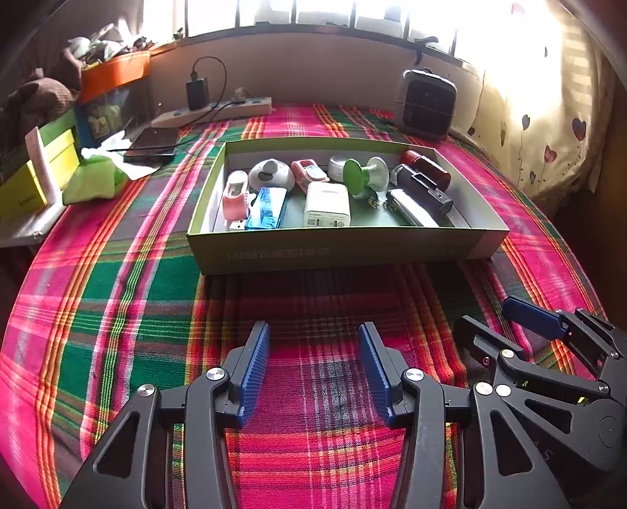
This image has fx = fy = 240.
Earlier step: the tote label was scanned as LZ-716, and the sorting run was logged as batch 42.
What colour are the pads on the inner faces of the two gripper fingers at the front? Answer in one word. Blue
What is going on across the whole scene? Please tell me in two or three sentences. A shallow open box holding an assortment of small items sits on a plaid-covered table, with black and blue gripper jaws in the foreground. Behind it are a power strip with a plugged-in adapter, a dark boxy device and some containers on the left. Bright light comes through a window at the back, beside a pale curtain with a heart pattern.
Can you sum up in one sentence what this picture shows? Black gripper fingers with blue pads reach toward a shallow box of small objects on a table covered with a bright plaid cloth.
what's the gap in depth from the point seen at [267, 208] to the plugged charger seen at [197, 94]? ~7.2 inches
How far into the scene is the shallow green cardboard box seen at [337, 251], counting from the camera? ~5.6 inches
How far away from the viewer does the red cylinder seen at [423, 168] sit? ~8.5 inches
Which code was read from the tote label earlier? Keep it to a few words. LZ-716
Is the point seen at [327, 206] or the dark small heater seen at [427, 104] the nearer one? the point seen at [327, 206]
